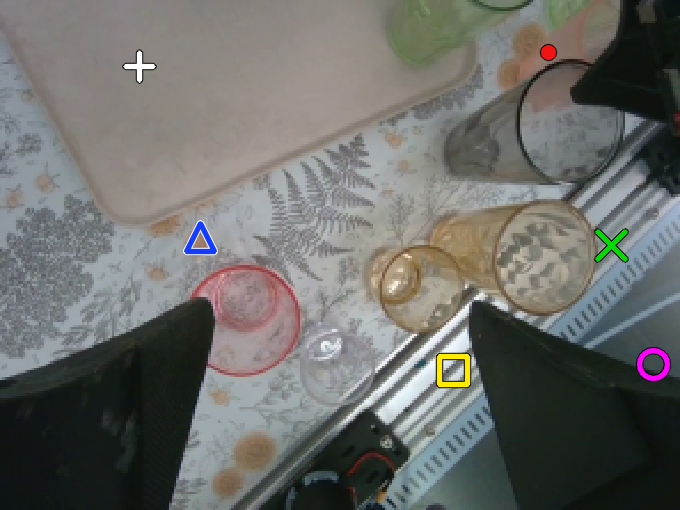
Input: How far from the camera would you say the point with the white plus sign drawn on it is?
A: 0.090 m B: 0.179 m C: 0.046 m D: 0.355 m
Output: D: 0.355 m
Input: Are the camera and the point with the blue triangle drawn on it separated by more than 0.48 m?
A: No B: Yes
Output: A: No
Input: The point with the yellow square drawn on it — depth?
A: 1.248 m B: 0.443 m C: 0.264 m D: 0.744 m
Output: B: 0.443 m
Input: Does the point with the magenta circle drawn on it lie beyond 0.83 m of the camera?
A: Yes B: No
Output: B: No
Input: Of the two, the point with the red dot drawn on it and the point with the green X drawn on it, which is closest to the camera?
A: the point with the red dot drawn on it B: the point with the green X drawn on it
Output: A: the point with the red dot drawn on it
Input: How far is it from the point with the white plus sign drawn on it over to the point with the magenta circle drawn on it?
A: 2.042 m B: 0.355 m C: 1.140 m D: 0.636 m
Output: D: 0.636 m
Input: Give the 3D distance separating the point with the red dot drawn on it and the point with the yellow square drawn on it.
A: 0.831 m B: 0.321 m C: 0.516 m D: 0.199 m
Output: B: 0.321 m
